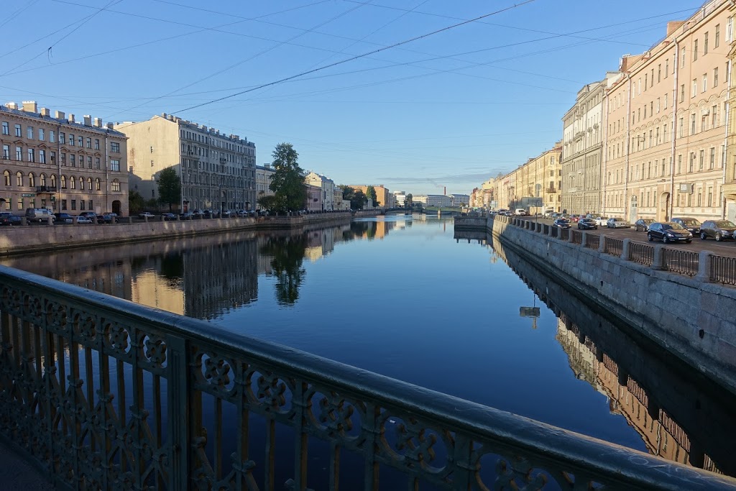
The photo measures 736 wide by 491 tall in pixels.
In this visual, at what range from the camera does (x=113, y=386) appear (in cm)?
1198

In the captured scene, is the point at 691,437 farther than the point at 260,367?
Yes

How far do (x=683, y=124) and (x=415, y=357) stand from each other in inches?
1515

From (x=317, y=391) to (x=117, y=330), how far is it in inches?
67.6

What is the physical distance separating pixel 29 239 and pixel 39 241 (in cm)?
108

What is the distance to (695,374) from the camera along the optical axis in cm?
1285

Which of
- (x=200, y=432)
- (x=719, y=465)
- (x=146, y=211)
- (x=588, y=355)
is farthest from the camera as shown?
(x=146, y=211)

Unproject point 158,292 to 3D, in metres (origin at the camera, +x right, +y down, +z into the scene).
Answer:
(-10.43, 2.36, 24.66)

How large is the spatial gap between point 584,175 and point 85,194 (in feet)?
222

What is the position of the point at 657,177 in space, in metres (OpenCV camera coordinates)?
(26.56, -6.20, 45.47)

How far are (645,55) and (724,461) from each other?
5268cm

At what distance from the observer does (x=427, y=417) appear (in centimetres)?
192

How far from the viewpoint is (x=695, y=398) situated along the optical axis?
38.4 feet

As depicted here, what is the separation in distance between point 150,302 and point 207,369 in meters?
21.4

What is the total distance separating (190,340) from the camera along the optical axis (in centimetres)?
275

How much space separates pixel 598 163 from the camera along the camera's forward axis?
64250 millimetres

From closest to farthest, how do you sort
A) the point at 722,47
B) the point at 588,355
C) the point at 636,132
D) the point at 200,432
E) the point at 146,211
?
the point at 200,432
the point at 588,355
the point at 722,47
the point at 636,132
the point at 146,211

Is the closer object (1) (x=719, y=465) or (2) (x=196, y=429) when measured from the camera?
(2) (x=196, y=429)

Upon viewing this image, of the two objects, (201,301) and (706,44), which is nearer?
(201,301)

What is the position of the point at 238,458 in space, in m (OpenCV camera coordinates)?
(-0.68, 1.12, 2.61)

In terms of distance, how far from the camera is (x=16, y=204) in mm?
54000

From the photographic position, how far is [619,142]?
56219 millimetres

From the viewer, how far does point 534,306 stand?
2369 cm
